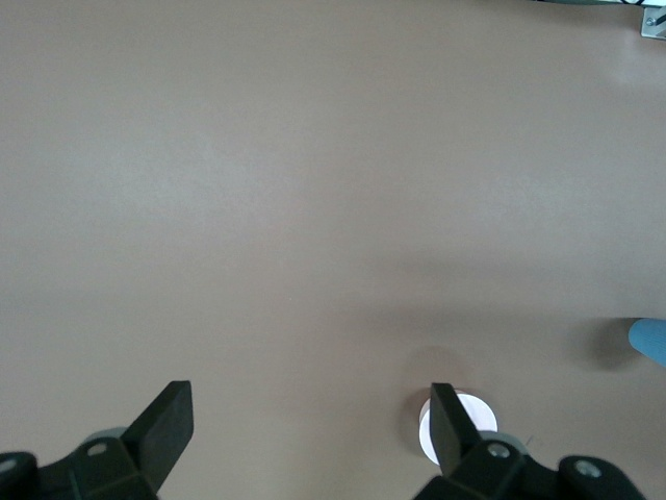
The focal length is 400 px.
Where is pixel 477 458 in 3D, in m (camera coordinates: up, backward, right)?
(-0.054, -0.106, 0.037)

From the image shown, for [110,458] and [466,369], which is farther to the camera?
[466,369]

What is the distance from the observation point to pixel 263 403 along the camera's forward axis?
25.04 inches

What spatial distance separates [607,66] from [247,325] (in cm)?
68.2

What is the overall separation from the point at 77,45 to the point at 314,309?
1.714 ft

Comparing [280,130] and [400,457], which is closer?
[280,130]

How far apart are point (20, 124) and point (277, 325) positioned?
0.482 m

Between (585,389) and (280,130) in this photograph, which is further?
(585,389)

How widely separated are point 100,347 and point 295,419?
0.323 metres

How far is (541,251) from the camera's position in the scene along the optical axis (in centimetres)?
63.2

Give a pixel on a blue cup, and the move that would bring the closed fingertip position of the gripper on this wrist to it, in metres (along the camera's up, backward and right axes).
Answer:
(649, 341), offset (-0.067, -0.433, 0.479)

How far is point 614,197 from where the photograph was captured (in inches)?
24.78

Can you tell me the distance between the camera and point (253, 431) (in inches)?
25.17

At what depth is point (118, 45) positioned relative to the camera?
585 millimetres

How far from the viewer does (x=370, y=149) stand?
61.1 cm

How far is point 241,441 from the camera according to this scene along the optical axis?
2.099 feet

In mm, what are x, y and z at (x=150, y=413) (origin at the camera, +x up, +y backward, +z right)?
(-51, -128, -59)

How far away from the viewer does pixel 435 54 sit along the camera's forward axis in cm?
60.2
